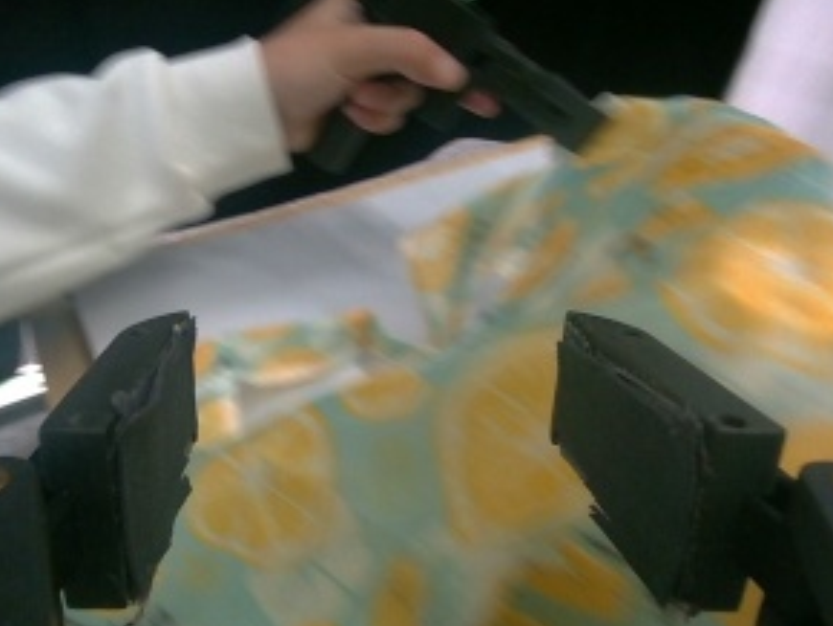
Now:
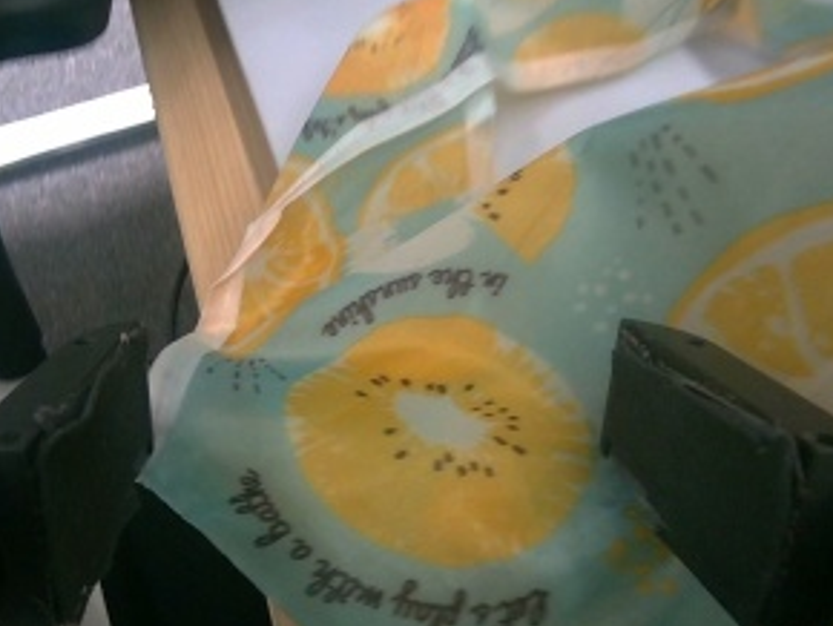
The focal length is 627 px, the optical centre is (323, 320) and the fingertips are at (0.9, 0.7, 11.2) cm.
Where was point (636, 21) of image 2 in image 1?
[320, 352]
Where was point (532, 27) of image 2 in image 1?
[265, 355]
